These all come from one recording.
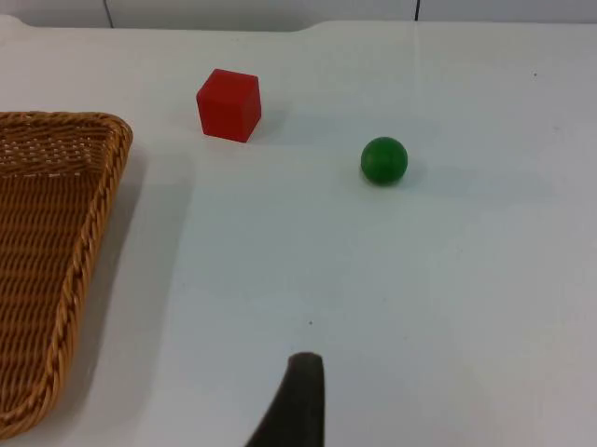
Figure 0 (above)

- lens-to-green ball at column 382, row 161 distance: 51.5 cm
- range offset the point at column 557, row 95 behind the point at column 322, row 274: 14.6 cm
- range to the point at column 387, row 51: 68.3 cm
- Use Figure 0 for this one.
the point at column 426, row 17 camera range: 72.4 cm
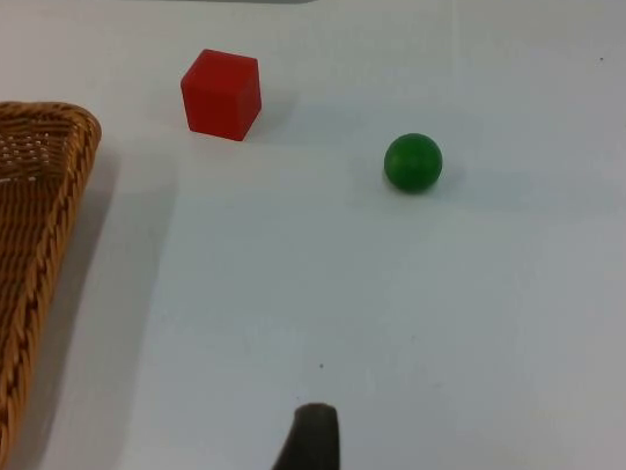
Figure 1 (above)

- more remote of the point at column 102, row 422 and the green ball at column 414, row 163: the green ball at column 414, row 163
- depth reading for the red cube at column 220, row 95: 55.3 cm
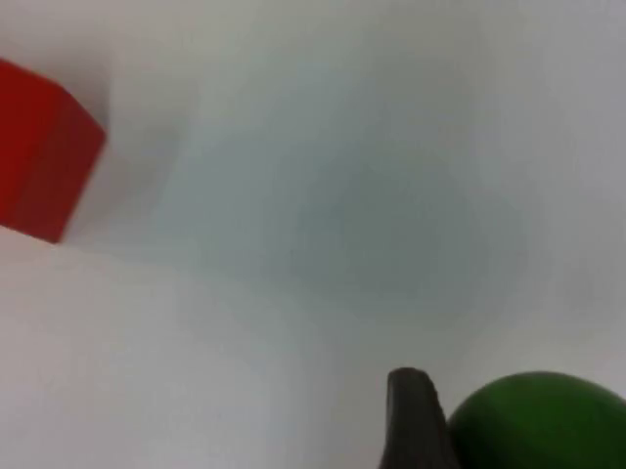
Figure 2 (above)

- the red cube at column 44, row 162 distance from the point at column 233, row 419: 11.5 cm
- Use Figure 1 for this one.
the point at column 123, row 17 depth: 71.4 cm
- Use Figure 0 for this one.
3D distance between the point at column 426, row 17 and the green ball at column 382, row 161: 31.0 cm
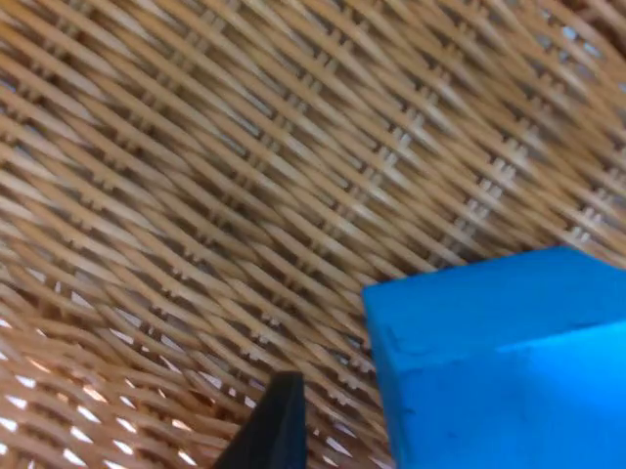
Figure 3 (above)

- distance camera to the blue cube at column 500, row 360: 9.5 cm
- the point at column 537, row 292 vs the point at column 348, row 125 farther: the point at column 348, row 125
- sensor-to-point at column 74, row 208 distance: 14.0 cm
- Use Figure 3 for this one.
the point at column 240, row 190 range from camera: 13.9 cm
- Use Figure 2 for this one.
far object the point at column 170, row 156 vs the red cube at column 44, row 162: the point at column 170, row 156
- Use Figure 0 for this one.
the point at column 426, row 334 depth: 43.0 cm
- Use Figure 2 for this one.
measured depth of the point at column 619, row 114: 24.0 cm
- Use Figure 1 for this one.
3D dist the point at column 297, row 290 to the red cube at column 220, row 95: 17.5 cm
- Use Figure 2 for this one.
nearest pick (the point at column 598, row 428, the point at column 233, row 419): the point at column 598, row 428
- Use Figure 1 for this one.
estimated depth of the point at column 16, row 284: 47.2 cm
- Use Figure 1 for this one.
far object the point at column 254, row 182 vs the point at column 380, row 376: the point at column 254, row 182
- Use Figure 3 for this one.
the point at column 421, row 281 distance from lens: 13.6 cm
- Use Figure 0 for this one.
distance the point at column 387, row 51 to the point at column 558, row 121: 21.3 cm
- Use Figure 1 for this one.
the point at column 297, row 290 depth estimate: 47.8 cm
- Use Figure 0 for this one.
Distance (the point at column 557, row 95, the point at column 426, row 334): 34.6 cm
